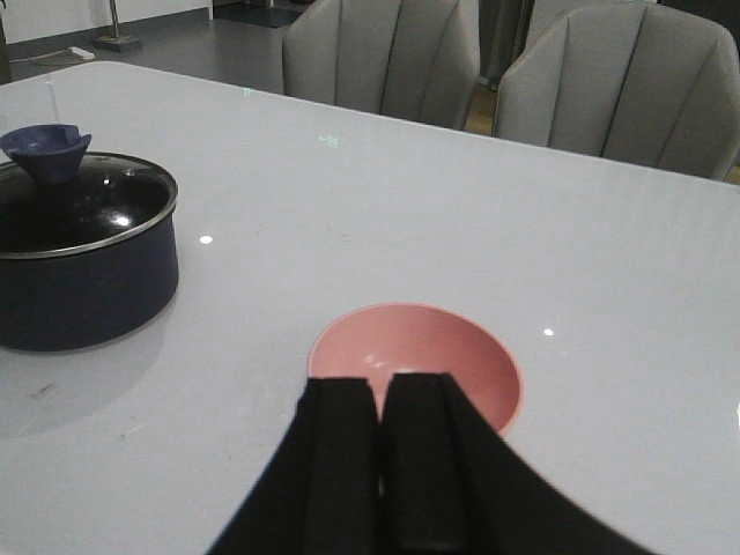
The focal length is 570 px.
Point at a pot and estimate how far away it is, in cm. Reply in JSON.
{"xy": [88, 254], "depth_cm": 38.1}
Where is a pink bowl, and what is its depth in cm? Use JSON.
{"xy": [376, 341], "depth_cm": 40.8}
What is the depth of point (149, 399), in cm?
39.2
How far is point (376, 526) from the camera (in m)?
0.071
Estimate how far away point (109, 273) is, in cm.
40.0
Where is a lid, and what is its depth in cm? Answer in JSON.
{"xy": [119, 195], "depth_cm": 45.1}
